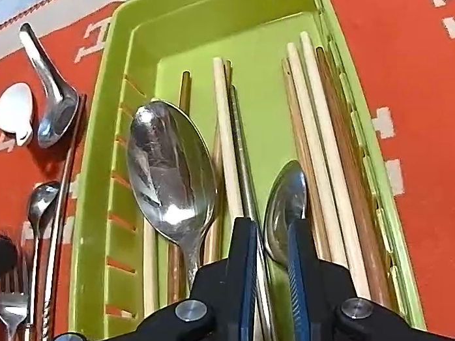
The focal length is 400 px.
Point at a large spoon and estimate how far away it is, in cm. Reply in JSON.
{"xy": [173, 169], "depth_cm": 16.3}
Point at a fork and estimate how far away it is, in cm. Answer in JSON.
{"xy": [13, 296], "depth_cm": 18.6}
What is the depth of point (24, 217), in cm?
21.7
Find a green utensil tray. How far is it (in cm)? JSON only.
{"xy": [94, 144], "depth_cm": 16.8}
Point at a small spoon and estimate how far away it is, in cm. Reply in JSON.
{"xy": [287, 202], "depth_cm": 16.0}
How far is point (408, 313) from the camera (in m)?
0.095
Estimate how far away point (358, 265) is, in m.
0.141
